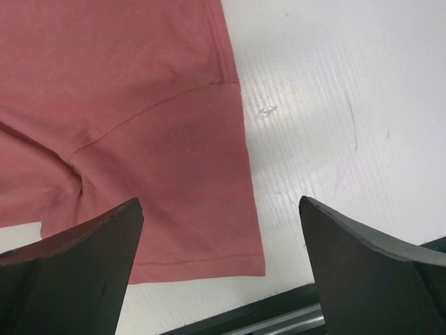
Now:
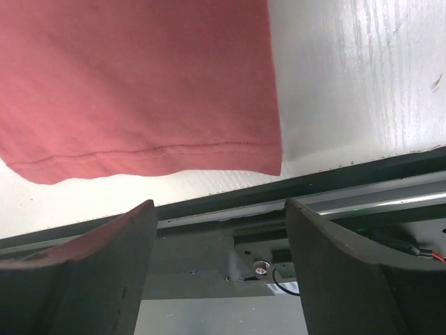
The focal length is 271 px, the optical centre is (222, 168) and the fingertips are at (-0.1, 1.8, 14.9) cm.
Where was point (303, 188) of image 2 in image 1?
[251, 317]
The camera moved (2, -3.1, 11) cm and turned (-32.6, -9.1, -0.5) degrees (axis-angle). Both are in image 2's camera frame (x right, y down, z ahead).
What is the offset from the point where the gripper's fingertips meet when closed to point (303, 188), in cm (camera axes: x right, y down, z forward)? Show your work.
In image 1: (251, 317)
Lens distortion: small
Without the rotation = (251, 317) rotated by (32.6, 9.1, 0.5) degrees = (290, 152)
Disparity in y = 152 - 188 = -36 px
Pixels from centre = 152 - 168 = -16 px
Depth = (focal length · move down - pixels from centre · move ahead) / disparity = (271 · (-3.1) - (-16) · 11) / (-36) = (-840.1 - (-176)) / (-36) = -664.1 / (-36) = 18.4 cm
Right of the camera = (x - centre x) · depth / focal length = (303 - 222) · 18.4 / 271 = 5.5 cm
Down from the camera = (y - centre y) · depth / focal length = (188 - 168) · 18.4 / 271 = 1.4 cm
Offset = (right, down, depth) - fingertips = (5.5, 1.4, 18.4) - (-0.1, 1.8, 14.9) = (5.6, -0.4, 3.5) cm
Between the fingers? no
